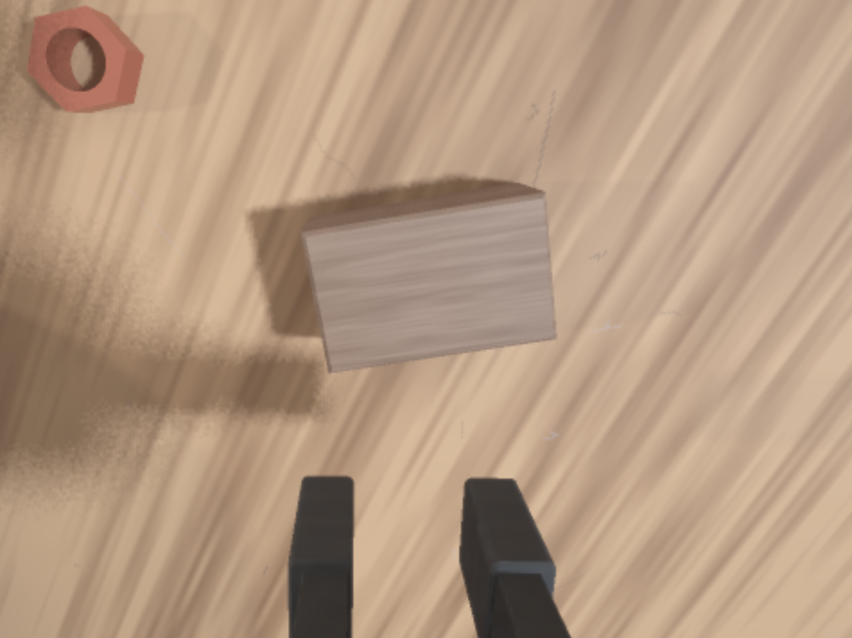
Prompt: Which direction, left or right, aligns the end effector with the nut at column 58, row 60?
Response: Left

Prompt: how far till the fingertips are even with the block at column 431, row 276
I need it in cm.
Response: Approx. 2.7 centimeters

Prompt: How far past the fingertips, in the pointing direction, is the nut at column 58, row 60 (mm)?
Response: Approx. 44 millimeters

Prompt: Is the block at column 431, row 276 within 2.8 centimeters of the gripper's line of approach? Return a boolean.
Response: False

